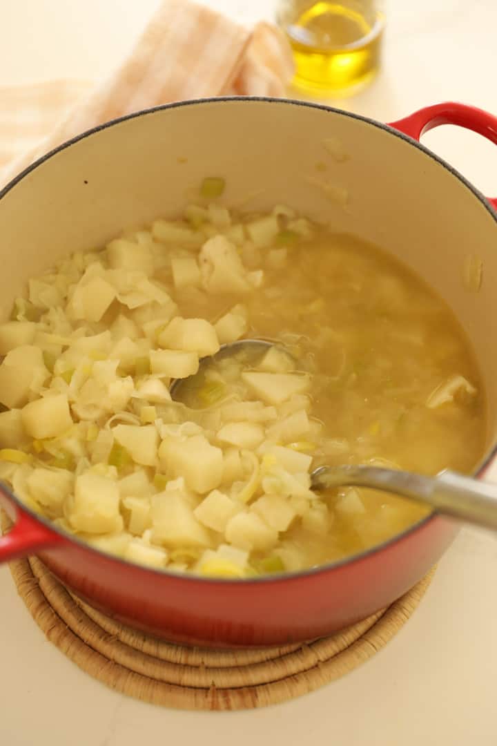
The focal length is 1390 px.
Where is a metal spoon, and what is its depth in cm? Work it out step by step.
Position in the image: (218, 356)
Endpoints: (169, 389), (275, 342)
Size in pixels = √((275 - 169)² + (389 - 342)²) = 116 px
True size ≈ 6.3 cm
Depth = focal length × true size / size in pixels = 1390 × 6.3 / 116 = 75.5 cm
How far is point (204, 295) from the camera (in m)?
0.787
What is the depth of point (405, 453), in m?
0.709
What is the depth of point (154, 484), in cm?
68.3
